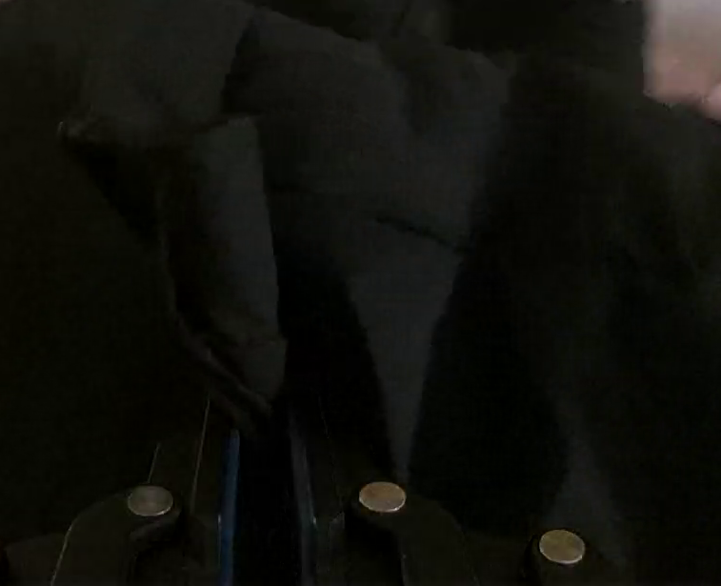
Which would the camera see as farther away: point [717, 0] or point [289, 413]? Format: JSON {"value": "point [717, 0]"}
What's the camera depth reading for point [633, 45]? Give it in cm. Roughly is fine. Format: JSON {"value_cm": 28}
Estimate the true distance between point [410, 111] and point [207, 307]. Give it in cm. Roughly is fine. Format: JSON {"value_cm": 8}
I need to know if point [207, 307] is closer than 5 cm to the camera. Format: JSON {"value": false}
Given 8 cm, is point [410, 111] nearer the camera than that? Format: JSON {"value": false}
